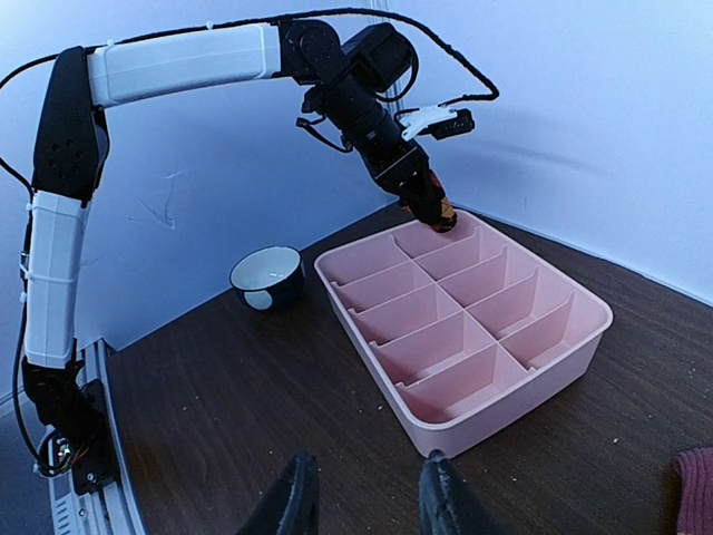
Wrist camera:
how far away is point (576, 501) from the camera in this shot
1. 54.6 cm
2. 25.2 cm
2
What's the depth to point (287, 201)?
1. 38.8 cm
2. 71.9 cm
2
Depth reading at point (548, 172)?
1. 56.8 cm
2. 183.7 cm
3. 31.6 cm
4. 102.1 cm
1
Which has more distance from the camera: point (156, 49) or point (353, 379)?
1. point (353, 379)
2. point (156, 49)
1
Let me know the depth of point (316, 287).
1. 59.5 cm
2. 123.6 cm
1
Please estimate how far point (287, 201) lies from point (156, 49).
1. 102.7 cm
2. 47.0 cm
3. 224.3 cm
2
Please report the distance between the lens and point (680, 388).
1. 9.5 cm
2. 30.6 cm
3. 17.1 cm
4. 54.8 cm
2
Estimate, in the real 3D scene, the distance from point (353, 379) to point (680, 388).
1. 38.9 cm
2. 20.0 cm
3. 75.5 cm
1
